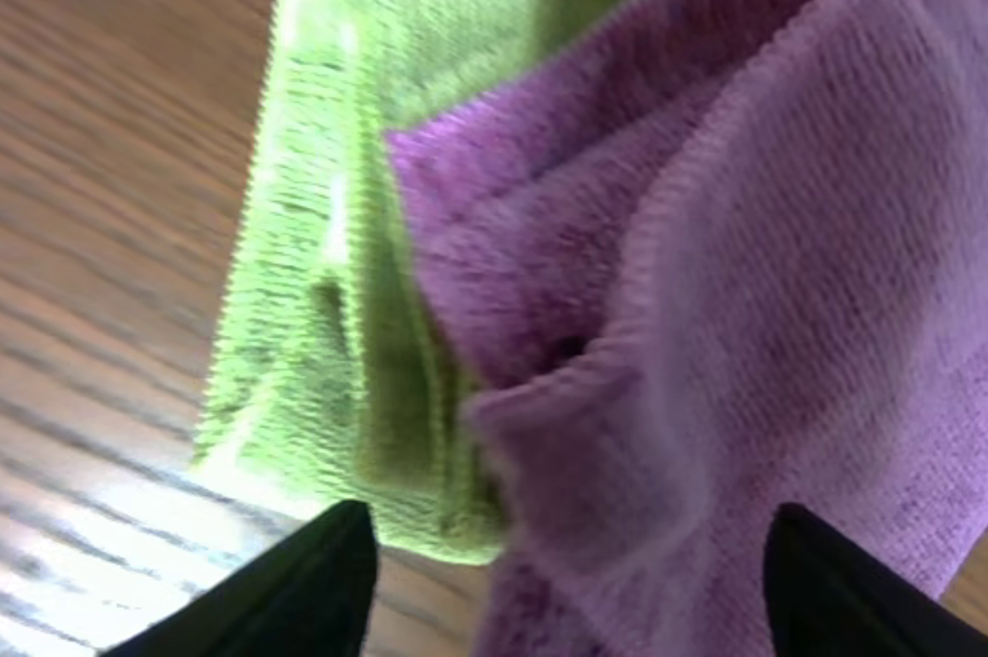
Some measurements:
what sideways move puts the gripper in line with the green cloth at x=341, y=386?
Answer: It comes to 4.9 centimetres to the left.
Camera distance of the green cloth?
Answer: About 13.9 centimetres.
